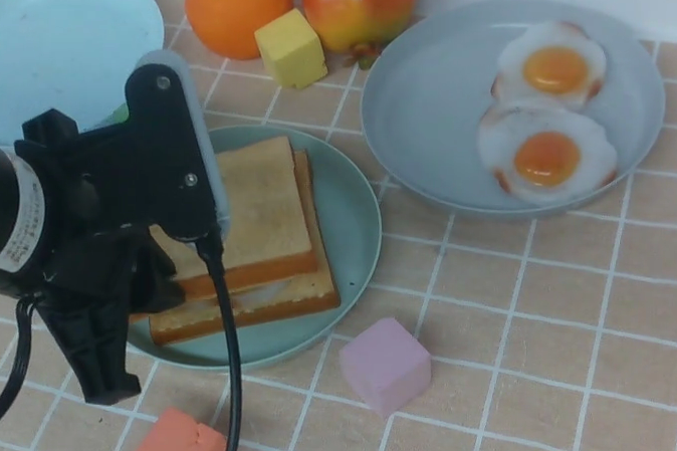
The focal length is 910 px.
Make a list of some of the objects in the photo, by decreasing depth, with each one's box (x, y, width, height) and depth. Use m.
- yellow block: [255, 9, 73, 79]; 0.618 m
- fried egg: [491, 21, 116, 89]; 0.604 m
- green plate: [129, 126, 253, 244]; 0.571 m
- fried egg: [477, 97, 141, 111]; 0.565 m
- sandwich: [150, 137, 191, 208]; 0.519 m
- purple block: [341, 317, 91, 101]; 0.482 m

